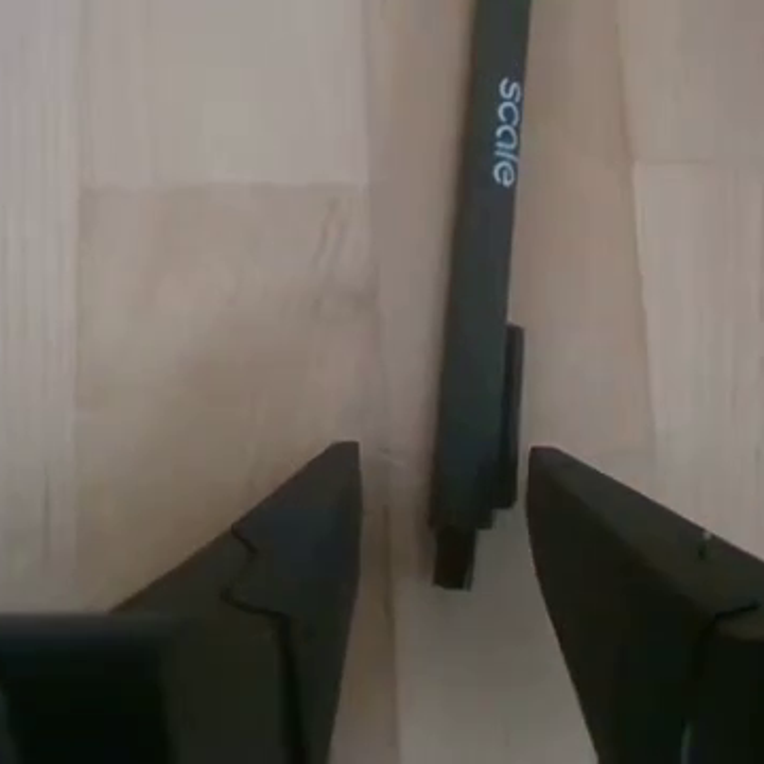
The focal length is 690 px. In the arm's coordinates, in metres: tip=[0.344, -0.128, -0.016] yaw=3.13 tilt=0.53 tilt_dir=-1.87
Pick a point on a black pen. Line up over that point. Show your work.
Black pen: pixel (476, 279)
Going straight down, the gripper lands at: (439, 497)
Gap right in the picture: about 0.003 m
Gap up in the picture: about 0.032 m
Picture right, in the arm's axes = (cos(yaw), sin(yaw)) = (cos(3.13), sin(3.13)) = (-1.000, 0.012)
Picture up, in the arm's axes = (-sin(yaw), cos(yaw)) = (-0.012, -1.000)
Move = gap right * picture right + gap up * picture up = 0.003 * (-1.000, 0.012) + 0.032 * (-0.012, -1.000) = (-0.003, -0.032) m
Goal = tip + move = (0.344, -0.128) + (-0.003, -0.032) = (0.341, -0.160) m
Distance to move = sqrt((-0.003)^2 + (-0.032)^2) = 0.032 m
Lined up before the move (within 0.02 m)? 0.032 >= 0.02, so no
